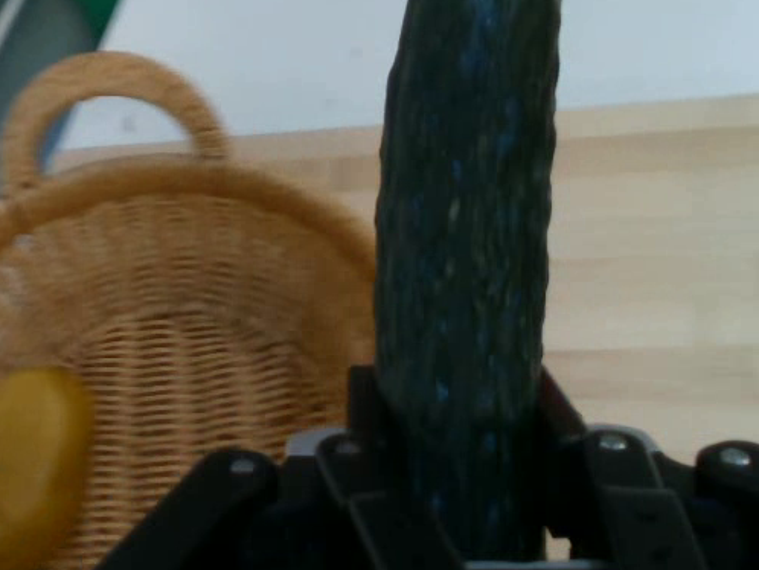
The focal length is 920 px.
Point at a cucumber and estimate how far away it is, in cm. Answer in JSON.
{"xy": [468, 243], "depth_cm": 15.0}
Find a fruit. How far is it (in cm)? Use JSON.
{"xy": [23, 471], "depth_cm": 37.4}
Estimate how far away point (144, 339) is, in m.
0.455
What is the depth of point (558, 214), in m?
0.470
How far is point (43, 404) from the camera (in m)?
0.388
